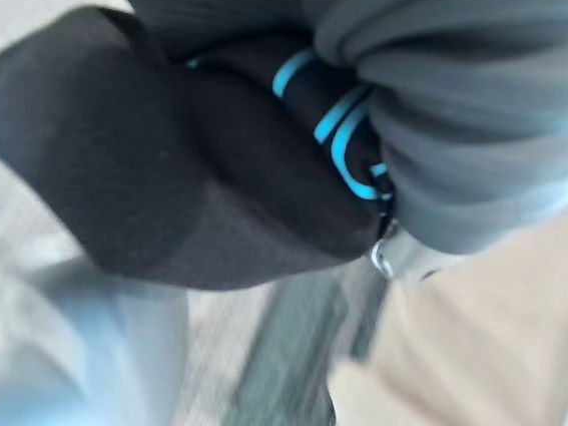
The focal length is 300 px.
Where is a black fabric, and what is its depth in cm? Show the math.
Location: (186, 177)
Edges: (47, 27), (277, 277)
Span in the image = √((277 - 47)² + (277 - 27)²) = 340 px
Actual span ≈ 8.7 cm
Distance = focal length × actual span / span in the image = 300 × 8.7 / 340 = 7.7 cm
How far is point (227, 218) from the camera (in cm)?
7.1
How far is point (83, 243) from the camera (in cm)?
7.7
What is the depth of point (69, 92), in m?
0.07
